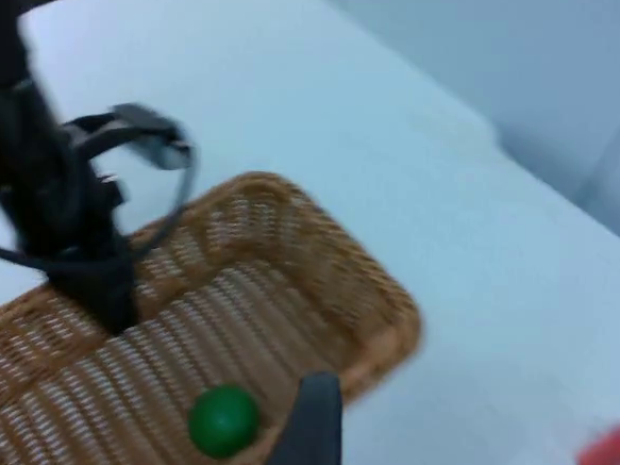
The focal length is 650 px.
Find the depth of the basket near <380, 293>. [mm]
Approx. 505 millimetres.
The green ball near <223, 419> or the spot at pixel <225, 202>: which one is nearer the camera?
The green ball near <223, 419>.
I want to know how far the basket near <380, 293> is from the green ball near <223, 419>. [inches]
Approx. 6.0 inches.
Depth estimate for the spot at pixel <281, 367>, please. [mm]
Approx. 555 millimetres.
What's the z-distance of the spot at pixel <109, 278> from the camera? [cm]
Approx. 43.0 centimetres.
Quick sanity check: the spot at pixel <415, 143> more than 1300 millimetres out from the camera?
No.
